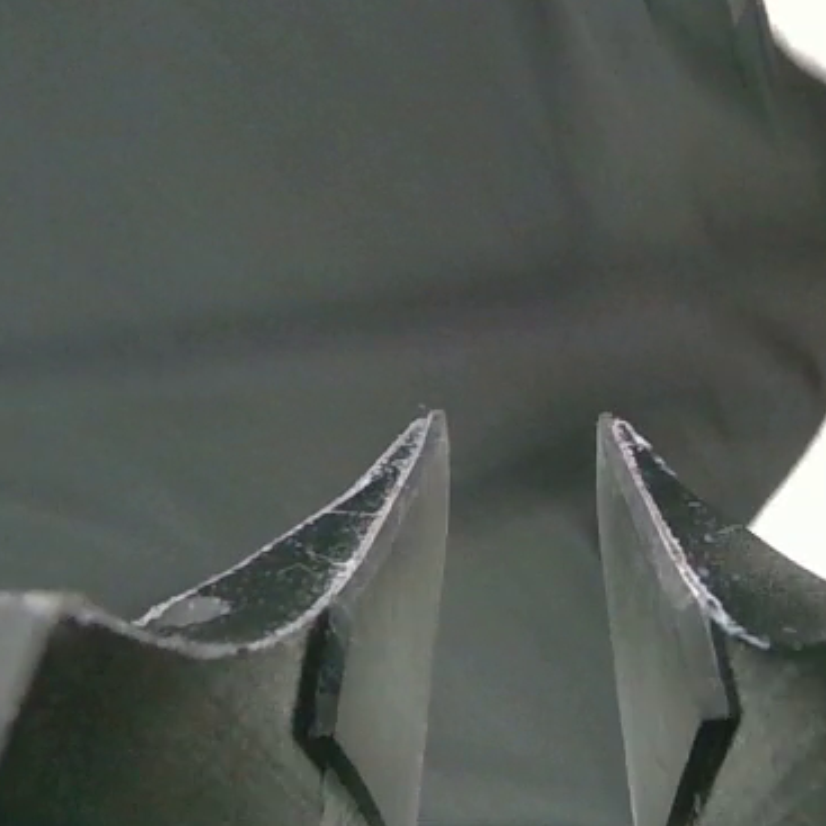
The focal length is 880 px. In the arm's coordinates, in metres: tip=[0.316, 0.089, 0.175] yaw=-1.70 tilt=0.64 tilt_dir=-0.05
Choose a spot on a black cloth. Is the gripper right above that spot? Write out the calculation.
Black cloth: at (273, 115)
Going straight down, the gripper lands at: (551, 276)
Offset right in the picture ≈ -0.096 m
Offset up in the picture ≈ 0.055 m
Picture right, in the arm's axes = (cos(yaw), sin(yaw)) = (cos(-1.70), sin(-1.70)) = (-0.129, -0.992)
Picture up, in the arm's axes = (-sin(yaw), cos(yaw)) = (0.992, -0.129)
Move = offset right * picture right + offset up * picture up = -0.096 * (-0.129, -0.992) + 0.055 * (0.992, -0.129) = (0.067, 0.088) m
New position = tip + move = (0.316, 0.089) + (0.067, 0.088) = (0.383, 0.177) m
Distance to move = sqrt(0.067^2 + 0.088^2) = 0.111 m
Lined up (within 0.02 m)? 0.111 >= 0.02, so no
